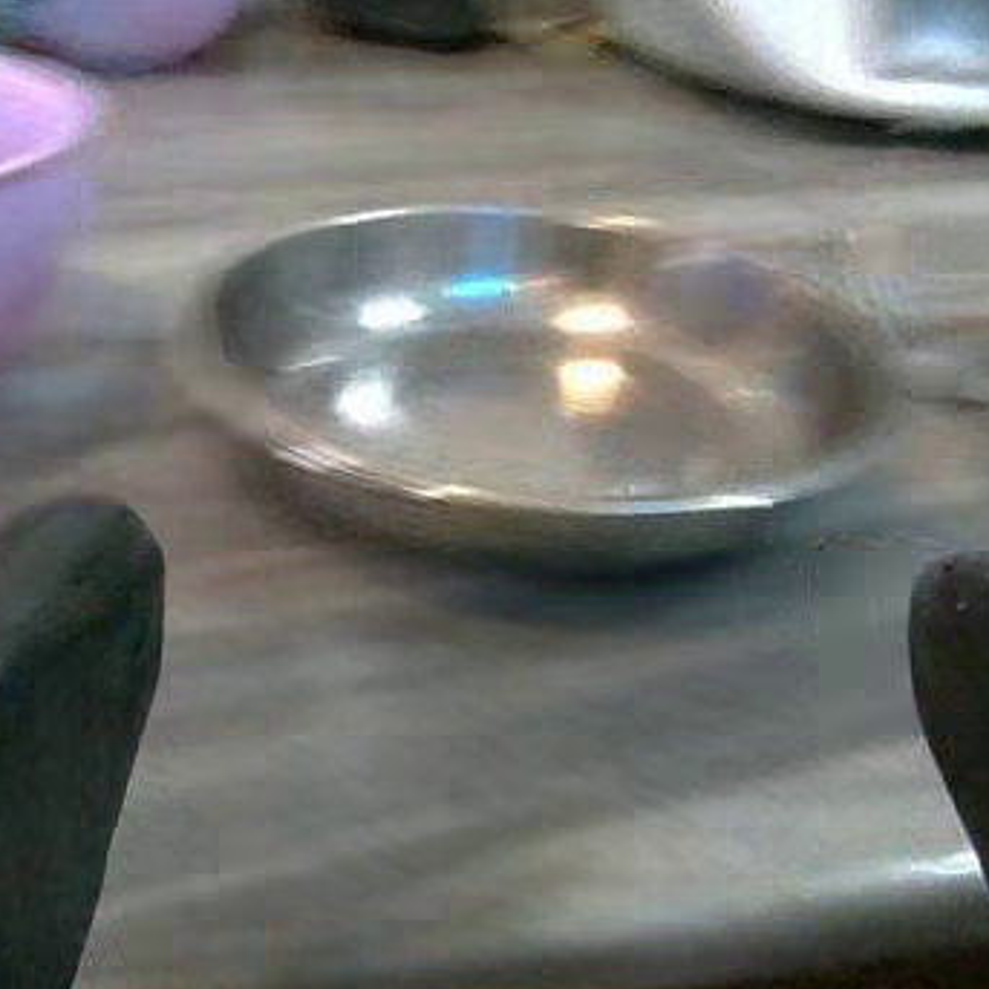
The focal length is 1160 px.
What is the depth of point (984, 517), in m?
0.261
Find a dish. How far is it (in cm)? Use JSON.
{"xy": [537, 379], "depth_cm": 29.0}
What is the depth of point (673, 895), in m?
0.168
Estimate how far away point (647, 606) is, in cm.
22.4
